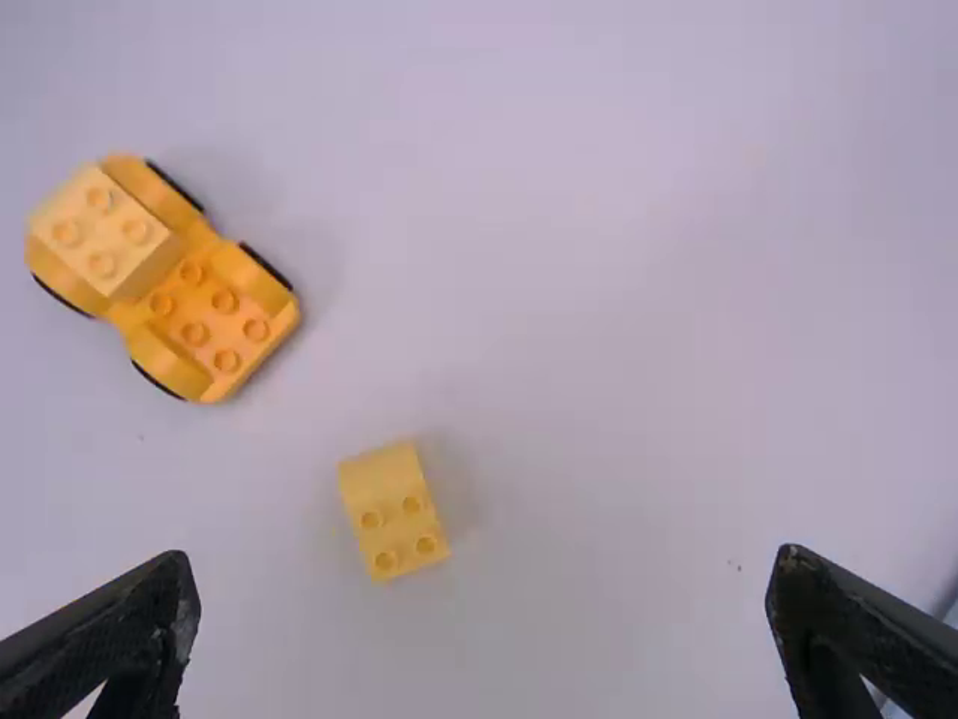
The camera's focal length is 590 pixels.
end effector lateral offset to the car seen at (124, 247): 0.125 meters to the left
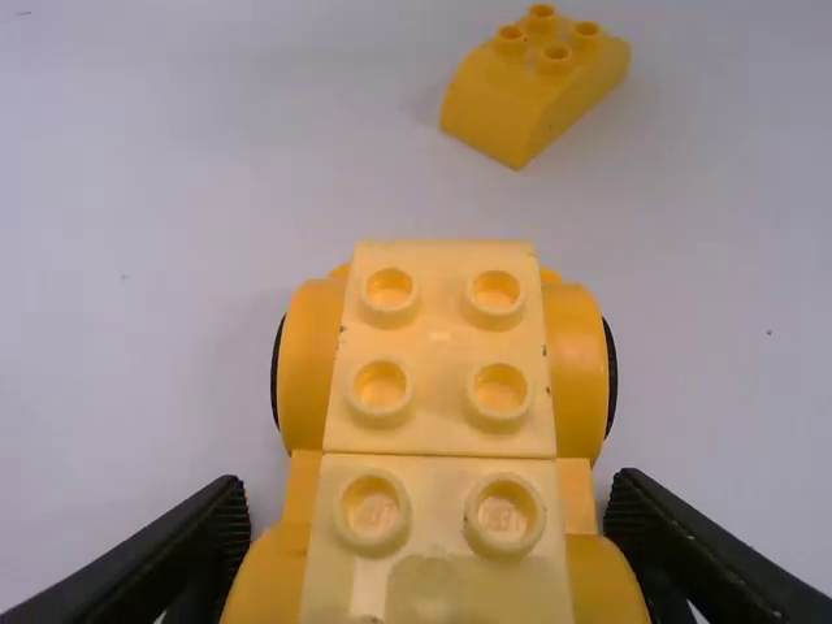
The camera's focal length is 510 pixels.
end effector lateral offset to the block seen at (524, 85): 0.027 meters to the right
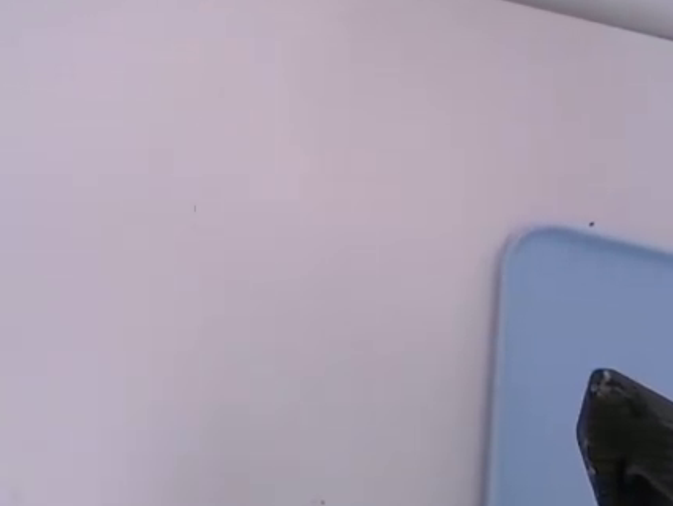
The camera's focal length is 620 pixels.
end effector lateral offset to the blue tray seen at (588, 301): 0.184 meters to the right
